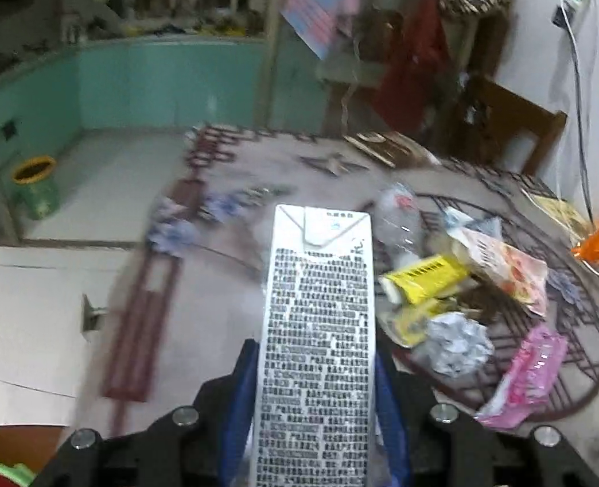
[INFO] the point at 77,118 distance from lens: 223.4 cm.
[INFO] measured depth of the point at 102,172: 194.8 cm.
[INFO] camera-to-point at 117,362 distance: 26.5 cm.
